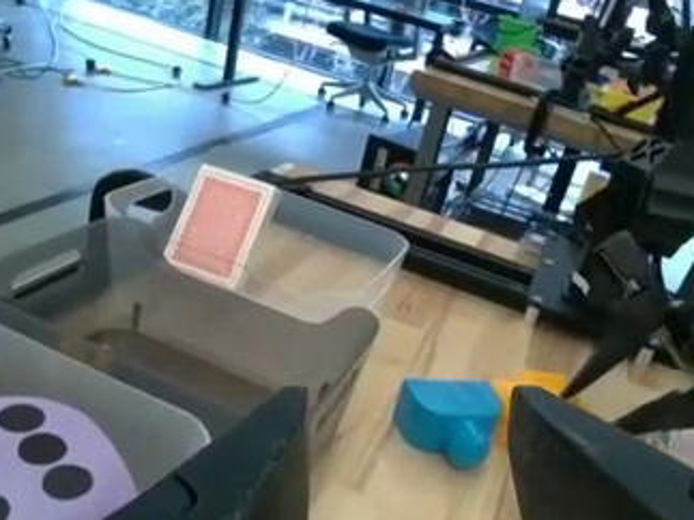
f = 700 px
camera to the spot at pixel (192, 160) distance pls
Answer in a sentence. Answer: Its depth is about 11.2 ft.
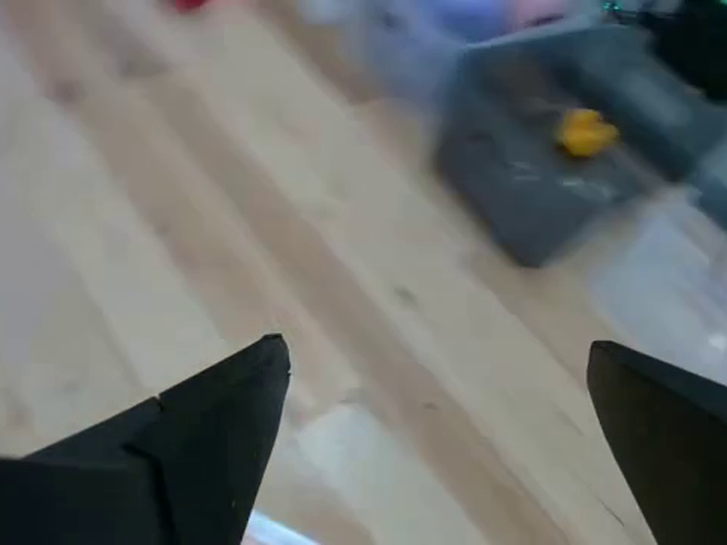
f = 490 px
camera to the spot at pixel (229, 274) distance pls
Answer in a sentence. Answer: Its depth is about 0.9 ft.
